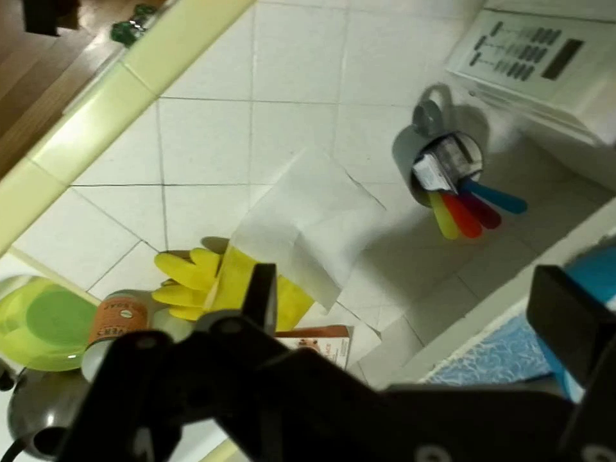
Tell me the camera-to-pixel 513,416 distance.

8.8 centimeters

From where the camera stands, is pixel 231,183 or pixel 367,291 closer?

pixel 231,183

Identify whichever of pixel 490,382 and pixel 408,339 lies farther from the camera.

pixel 408,339

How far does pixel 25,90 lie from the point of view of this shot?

132.1 centimeters

